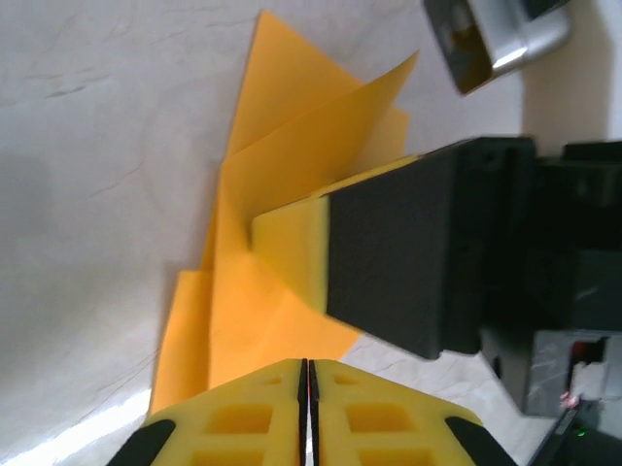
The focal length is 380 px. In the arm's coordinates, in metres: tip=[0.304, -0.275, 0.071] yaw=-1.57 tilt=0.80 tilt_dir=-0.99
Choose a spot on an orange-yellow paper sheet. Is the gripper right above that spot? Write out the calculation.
Orange-yellow paper sheet: pixel (309, 128)
Spot straight below the gripper: (209, 330)
Gap right in the image ≈ 0.043 m
Gap up in the image ≈ 0.074 m
Image right, in the arm's axes = (cos(yaw), sin(yaw)) = (cos(-1.57), sin(-1.57)) = (0.001, -1.000)
Image up, in the arm's axes = (-sin(yaw), cos(yaw)) = (1.000, 0.001)
Move = gap right * image right + gap up * image up = 0.043 * (0.001, -1.000) + 0.074 * (1.000, 0.001) = (0.074, -0.043) m
New position = tip + move = (0.304, -0.275) + (0.074, -0.043) = (0.378, -0.318) m
Length of the move = sqrt(0.074^2 + (-0.043)^2) = 0.086 m
Lined up (within 0.02 m)? 0.086 >= 0.02, so no
